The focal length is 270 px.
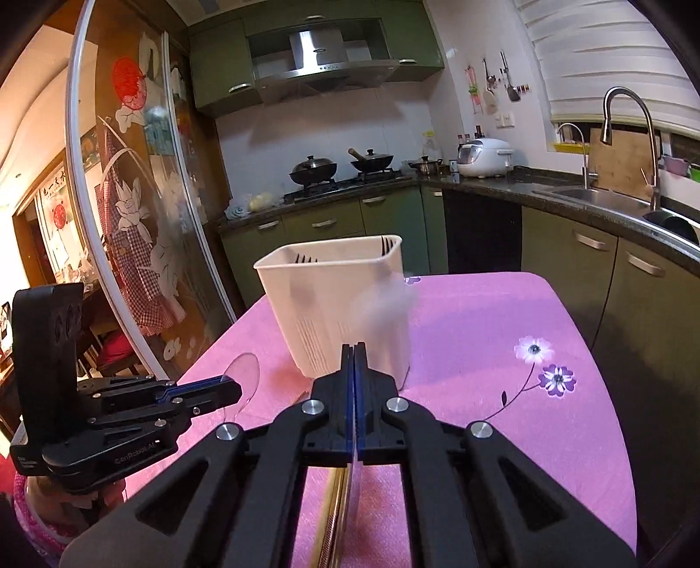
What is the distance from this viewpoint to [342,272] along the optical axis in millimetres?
223

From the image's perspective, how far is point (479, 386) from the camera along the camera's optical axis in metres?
0.255

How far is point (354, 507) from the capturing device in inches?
6.65

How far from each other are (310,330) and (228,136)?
2111 millimetres

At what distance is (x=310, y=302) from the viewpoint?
257 mm

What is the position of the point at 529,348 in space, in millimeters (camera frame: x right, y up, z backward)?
(229, -76, -278)

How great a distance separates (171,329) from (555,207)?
1.364 meters

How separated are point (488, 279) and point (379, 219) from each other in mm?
1241

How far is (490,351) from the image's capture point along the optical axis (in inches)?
11.69

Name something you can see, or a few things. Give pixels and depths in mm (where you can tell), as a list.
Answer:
- glass sliding door (145, 219)
- pink flowered tablecloth (503, 315): 350 mm
- rice cooker (484, 157): 1119 mm

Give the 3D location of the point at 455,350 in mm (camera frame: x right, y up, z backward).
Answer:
(136, -78, -316)

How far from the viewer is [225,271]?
1.545m

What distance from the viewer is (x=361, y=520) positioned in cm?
15.6

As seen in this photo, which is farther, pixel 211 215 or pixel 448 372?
pixel 211 215

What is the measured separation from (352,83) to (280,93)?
0.530 m

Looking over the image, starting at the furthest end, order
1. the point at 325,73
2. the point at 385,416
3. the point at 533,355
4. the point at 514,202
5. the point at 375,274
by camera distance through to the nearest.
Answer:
the point at 325,73 → the point at 514,202 → the point at 533,355 → the point at 375,274 → the point at 385,416

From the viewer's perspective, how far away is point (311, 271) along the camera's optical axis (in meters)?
0.235
